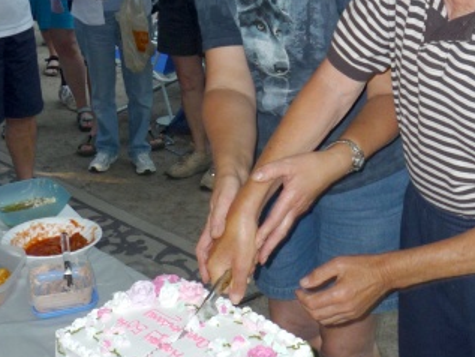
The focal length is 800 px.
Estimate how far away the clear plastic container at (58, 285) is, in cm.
157.7
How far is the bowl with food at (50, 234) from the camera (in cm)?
179.1
